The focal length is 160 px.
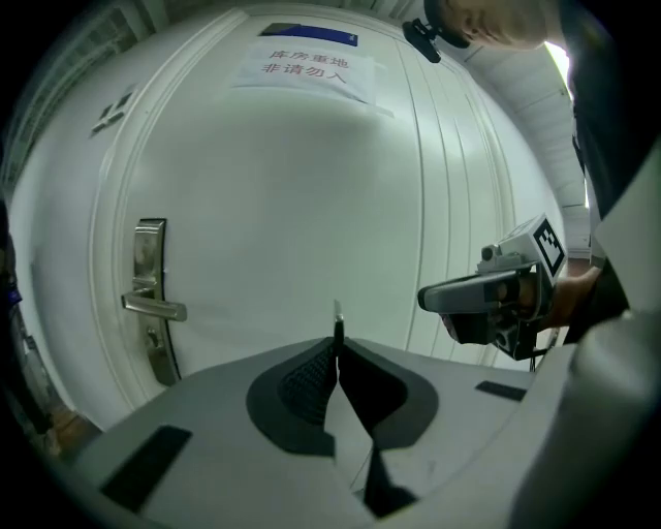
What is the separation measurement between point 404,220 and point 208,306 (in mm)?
352

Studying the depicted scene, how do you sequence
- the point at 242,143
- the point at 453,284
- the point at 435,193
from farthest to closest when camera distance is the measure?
the point at 435,193 → the point at 242,143 → the point at 453,284

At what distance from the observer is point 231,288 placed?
0.678ft

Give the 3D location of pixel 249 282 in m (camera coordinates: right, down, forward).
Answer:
(-0.122, 0.029, 0.212)

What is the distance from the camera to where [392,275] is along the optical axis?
253 millimetres

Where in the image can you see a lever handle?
[151,300]

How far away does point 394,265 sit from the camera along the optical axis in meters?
0.253

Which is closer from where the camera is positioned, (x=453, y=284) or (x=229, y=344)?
(x=453, y=284)

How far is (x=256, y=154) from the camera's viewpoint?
20.1cm

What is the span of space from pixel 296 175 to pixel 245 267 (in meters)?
0.158

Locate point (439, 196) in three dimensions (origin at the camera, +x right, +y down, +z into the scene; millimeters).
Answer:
(219, -136, 269)

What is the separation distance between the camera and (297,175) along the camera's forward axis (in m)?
0.216

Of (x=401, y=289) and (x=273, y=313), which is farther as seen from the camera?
(x=401, y=289)

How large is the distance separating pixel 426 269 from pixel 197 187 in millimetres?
417

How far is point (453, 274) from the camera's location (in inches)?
11.19

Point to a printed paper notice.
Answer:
(310,70)

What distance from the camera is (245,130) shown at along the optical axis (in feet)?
0.634

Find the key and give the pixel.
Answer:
[338,321]

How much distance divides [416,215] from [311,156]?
208mm

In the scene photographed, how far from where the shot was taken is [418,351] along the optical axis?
0.274 meters
